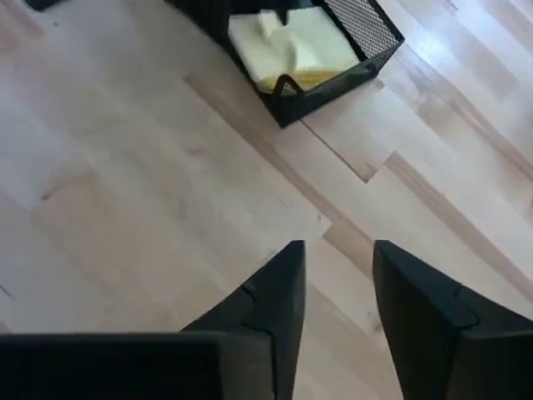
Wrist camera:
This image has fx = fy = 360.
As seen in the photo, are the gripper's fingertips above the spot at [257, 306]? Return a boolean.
true
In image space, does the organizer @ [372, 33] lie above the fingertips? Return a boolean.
true
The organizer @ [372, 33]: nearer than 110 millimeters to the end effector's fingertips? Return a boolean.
false
